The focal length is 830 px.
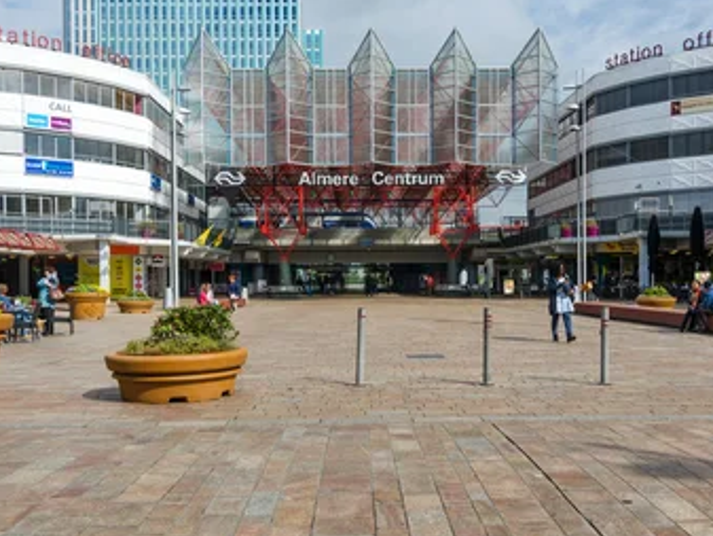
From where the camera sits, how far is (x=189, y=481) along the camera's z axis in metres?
5.47

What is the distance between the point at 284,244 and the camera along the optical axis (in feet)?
228

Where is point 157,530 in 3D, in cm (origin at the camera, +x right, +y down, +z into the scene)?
(-107, 141, 445)

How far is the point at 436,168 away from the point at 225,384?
181 feet

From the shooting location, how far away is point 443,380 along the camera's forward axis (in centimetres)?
1105

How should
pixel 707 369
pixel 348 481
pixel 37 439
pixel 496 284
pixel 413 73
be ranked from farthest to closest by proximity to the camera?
pixel 496 284
pixel 413 73
pixel 707 369
pixel 37 439
pixel 348 481

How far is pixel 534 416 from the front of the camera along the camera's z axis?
8.02m

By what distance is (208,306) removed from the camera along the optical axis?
9240mm

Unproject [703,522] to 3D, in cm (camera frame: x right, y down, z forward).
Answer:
(189, 138, 456)

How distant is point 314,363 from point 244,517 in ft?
28.9

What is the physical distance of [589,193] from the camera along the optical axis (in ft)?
192

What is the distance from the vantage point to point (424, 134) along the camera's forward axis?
63166mm

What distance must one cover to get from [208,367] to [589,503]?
4.82m

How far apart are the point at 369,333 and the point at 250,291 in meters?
50.8

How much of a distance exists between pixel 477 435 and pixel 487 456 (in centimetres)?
85

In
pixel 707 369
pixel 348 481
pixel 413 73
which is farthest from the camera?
pixel 413 73

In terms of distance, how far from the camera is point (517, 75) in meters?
62.3

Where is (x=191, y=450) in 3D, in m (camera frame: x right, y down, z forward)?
(-1.29, 1.42, 6.44)

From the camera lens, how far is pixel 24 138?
4648 cm

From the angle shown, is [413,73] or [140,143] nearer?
[140,143]

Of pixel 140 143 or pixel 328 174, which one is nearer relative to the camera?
pixel 140 143

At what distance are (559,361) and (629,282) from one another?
3766 centimetres

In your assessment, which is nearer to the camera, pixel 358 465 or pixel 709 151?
pixel 358 465
